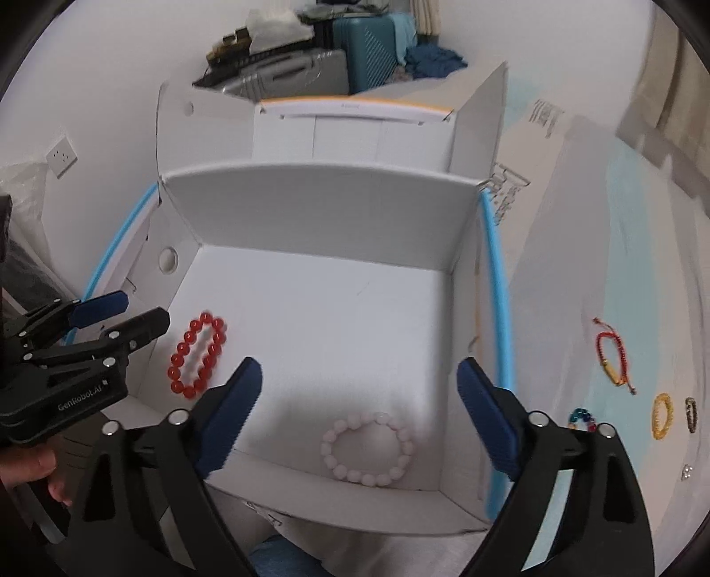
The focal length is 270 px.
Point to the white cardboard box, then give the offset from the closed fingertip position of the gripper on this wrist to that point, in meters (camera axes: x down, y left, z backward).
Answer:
(320, 213), offset (-0.109, 0.042, -0.123)

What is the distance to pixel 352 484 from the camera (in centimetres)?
17.6

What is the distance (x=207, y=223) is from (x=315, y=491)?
0.984 feet

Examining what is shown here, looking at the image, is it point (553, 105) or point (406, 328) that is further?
point (553, 105)

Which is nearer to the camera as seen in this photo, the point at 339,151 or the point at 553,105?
the point at 339,151

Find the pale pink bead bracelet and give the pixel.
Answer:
(367,447)

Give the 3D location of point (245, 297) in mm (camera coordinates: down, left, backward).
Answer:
(9, 129, -282)

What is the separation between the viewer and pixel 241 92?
1.590 ft

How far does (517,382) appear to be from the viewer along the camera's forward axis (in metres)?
0.22

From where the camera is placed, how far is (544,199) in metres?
0.38

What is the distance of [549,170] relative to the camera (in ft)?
1.44

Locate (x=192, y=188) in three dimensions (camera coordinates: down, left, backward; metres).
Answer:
(-0.108, 0.184, -0.239)

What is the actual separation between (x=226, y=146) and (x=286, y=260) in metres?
0.22

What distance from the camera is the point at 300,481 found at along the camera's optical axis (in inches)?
6.06

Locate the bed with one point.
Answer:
(621, 275)

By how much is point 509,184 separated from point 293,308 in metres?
0.40

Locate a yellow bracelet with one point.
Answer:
(662,415)

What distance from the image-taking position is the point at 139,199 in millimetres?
206

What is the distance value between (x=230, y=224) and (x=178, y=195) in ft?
0.25

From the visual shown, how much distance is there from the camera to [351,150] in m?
0.40

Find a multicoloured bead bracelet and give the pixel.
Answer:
(584, 417)

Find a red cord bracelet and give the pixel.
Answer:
(613, 355)
